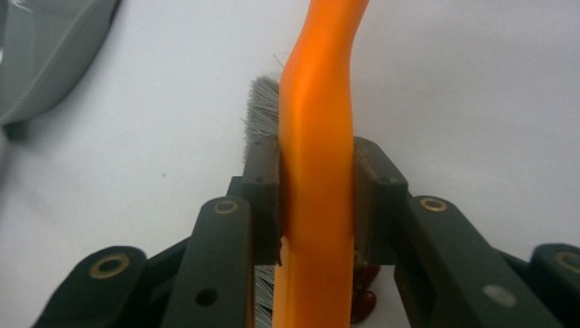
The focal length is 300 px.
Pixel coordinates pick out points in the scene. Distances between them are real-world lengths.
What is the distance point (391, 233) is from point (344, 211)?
1.5cm

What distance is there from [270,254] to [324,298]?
0.024 metres

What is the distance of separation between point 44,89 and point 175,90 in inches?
4.09

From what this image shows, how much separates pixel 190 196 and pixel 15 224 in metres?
0.186

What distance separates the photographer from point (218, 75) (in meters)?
0.171

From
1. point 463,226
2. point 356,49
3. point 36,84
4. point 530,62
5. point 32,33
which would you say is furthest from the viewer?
point 32,33

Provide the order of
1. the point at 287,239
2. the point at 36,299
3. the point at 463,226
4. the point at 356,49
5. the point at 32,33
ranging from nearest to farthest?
the point at 463,226 → the point at 287,239 → the point at 356,49 → the point at 36,299 → the point at 32,33

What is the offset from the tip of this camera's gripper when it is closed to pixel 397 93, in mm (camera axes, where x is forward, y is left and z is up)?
(15, -37, 37)

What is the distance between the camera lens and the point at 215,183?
0.532ft

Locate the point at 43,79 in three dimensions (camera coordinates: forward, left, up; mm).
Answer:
(199, 166, 56)

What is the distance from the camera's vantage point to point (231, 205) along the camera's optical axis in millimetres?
73

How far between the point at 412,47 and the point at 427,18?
1.3cm

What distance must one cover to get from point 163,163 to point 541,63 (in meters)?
0.187

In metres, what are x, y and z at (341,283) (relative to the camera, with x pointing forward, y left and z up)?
(0.087, -0.015, -0.035)

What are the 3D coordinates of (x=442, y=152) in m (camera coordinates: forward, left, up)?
(0.117, -0.061, 0.004)

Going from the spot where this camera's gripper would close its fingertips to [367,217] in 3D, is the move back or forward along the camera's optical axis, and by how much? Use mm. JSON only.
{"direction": "back", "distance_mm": 34}

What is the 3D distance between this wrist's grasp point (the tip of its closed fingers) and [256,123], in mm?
57

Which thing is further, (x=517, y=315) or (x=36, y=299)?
(x=36, y=299)

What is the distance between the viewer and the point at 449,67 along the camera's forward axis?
12.0cm

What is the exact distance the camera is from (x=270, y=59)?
0.515 feet

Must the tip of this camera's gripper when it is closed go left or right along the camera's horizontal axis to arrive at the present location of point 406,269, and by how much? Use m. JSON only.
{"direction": "right", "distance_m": 0.019}

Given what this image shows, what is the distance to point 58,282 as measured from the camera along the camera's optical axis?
0.690 ft

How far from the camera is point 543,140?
0.342 feet

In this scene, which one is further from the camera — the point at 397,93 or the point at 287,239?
the point at 397,93

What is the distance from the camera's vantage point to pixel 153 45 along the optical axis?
19.7 cm

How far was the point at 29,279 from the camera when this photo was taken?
22.5 cm

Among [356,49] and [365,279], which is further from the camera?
[356,49]
